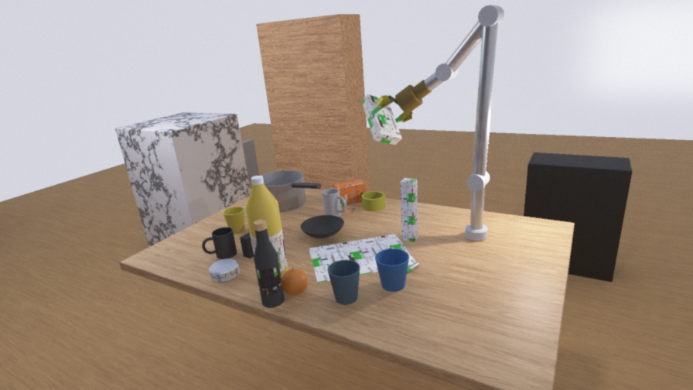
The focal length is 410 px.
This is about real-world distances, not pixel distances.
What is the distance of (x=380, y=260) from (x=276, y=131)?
1.69 meters

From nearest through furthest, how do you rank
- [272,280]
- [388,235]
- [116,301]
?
[272,280]
[388,235]
[116,301]

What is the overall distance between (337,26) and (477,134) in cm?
126.1

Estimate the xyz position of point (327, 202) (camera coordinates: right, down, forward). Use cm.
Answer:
(-7.1, 2.8, 152.7)

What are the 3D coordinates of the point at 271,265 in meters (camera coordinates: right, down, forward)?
(-0.188, 0.176, 1.014)

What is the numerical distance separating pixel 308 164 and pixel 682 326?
80.54 inches

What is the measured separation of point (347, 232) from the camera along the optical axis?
4.675 ft

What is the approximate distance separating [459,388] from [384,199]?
31.48 inches

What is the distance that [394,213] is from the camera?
1.54 meters

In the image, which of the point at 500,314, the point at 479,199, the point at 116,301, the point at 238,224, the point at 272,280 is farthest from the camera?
the point at 116,301

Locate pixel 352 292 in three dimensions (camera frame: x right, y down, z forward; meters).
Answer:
(0.015, 0.245, 1.026)

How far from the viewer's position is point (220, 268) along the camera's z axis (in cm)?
119.5

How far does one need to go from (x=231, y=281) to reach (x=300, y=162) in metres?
1.48

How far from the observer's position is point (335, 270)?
1068mm

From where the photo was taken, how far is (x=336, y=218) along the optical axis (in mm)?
1470

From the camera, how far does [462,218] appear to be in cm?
145.6

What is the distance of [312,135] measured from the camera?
8.094ft

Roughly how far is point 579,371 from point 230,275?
1.42m

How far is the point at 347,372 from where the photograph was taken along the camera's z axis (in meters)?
1.72

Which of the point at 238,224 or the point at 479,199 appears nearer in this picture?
the point at 479,199

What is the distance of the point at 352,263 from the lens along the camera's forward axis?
1.06 metres

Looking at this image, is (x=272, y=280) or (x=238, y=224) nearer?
(x=272, y=280)
